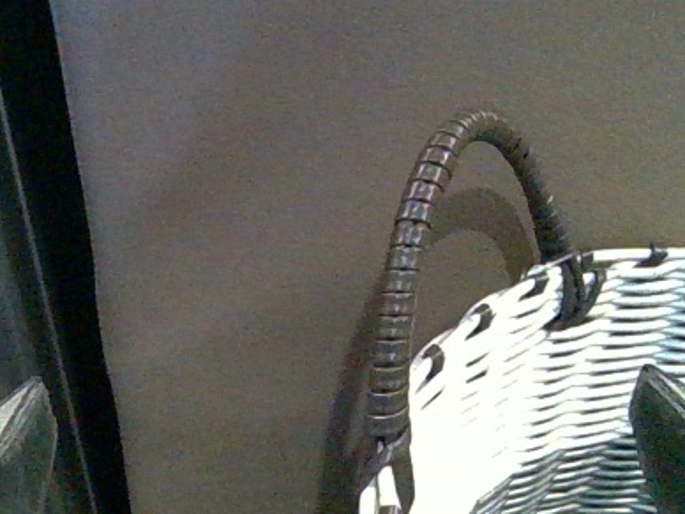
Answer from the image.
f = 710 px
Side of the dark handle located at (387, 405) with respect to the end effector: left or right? right
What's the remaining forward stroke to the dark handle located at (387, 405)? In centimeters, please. 7.0 cm
